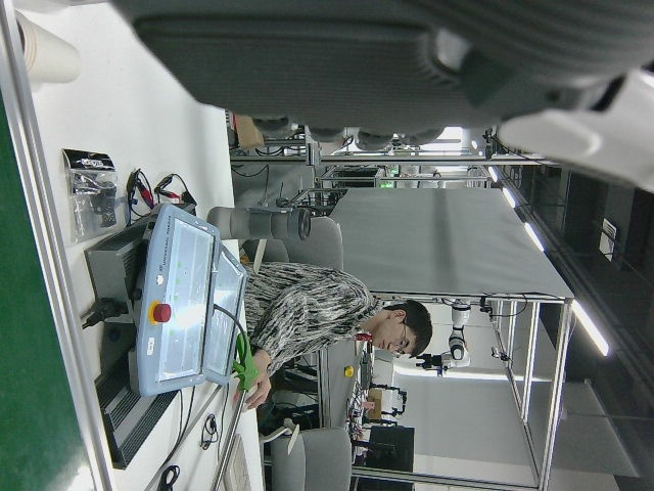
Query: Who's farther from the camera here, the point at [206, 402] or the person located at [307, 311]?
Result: The person located at [307, 311].
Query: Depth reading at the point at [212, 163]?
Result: 43 in.
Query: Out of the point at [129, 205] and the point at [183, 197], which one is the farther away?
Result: The point at [183, 197].
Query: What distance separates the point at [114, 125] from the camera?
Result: 30 in.
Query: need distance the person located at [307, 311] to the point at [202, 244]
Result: 27 in.
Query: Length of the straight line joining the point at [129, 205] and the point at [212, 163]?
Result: 13 in.
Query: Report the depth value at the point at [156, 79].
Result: 34 in.
